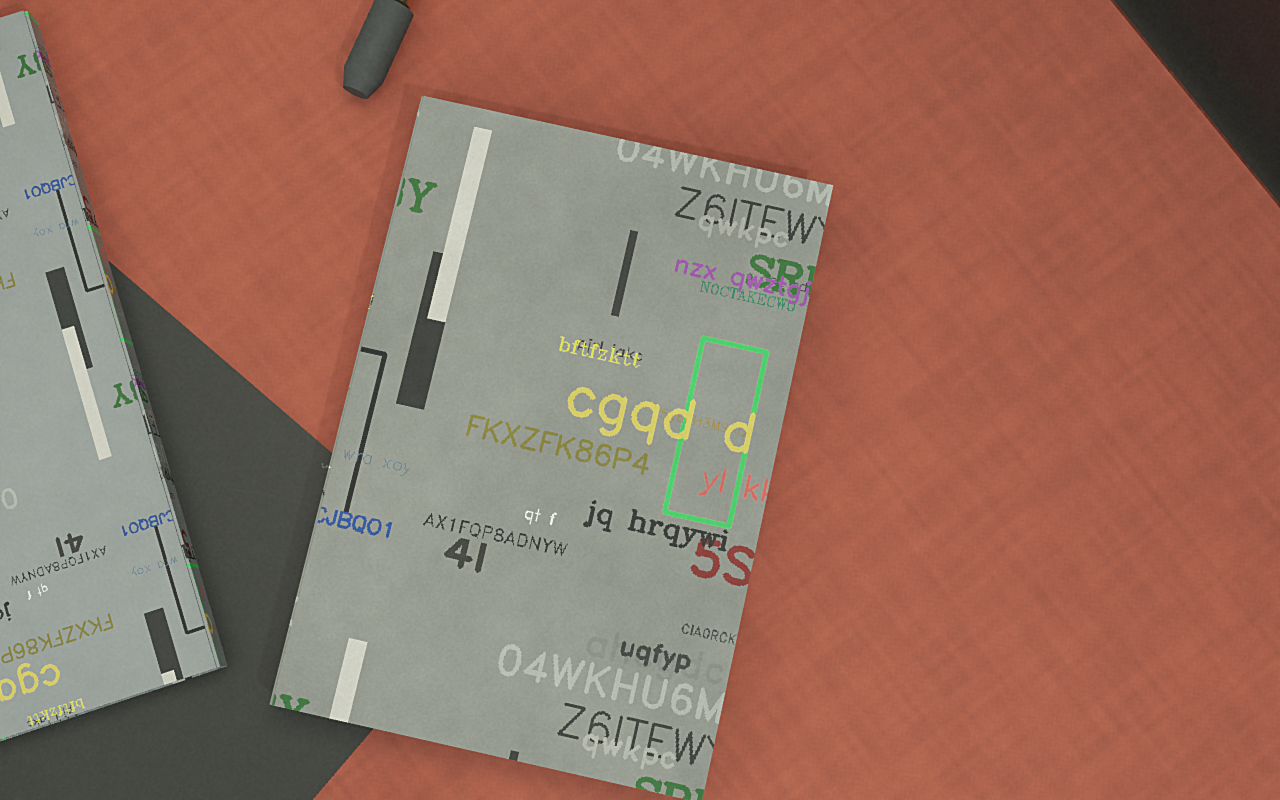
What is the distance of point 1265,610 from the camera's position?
1.914 feet

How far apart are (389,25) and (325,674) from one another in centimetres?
22.5

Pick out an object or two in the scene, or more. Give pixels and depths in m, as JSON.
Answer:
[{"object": "book", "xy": [556, 449], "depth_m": 0.571}]

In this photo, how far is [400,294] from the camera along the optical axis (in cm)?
57.8

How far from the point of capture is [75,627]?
0.57m

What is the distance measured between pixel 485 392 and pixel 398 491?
0.145ft

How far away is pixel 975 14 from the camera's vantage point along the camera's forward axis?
613mm

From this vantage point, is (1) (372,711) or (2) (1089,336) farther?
(2) (1089,336)

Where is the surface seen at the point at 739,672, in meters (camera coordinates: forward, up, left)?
(0.579, -0.093, -0.034)

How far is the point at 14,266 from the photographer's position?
58.4cm

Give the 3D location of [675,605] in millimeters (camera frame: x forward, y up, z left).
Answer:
(564, -68, -12)

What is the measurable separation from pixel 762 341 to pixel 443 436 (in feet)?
0.37

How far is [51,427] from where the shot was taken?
22.70 inches

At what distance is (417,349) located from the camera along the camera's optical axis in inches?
22.65

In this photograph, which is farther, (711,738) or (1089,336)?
(1089,336)

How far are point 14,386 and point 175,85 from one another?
12.1 centimetres

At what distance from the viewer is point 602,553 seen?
1.857ft
